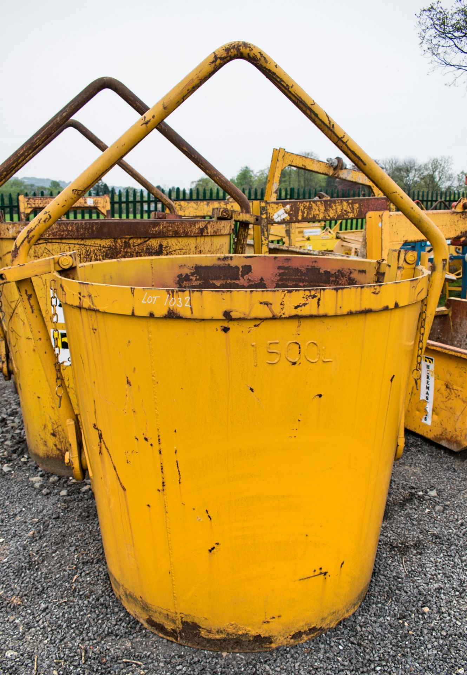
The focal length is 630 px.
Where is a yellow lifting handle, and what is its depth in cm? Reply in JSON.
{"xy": [156, 119], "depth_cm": 229.2}
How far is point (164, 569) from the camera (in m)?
2.38
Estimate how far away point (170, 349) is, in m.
2.08
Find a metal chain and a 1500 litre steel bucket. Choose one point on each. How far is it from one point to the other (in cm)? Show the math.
Metal chain: at (56, 339), depth ≈ 265.6 cm
1500 litre steel bucket: at (236, 405), depth ≈ 212.0 cm
Offset across the image ≈ 79.0 cm
Depth offset = 265.6 − 212.0 = 53.6 cm
Distance = √(offset across the image² + depth offset²) = √(79.0² + 53.6²) = 95.5 cm
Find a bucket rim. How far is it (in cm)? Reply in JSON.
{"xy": [237, 297], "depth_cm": 198.8}
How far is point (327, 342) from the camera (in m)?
2.09
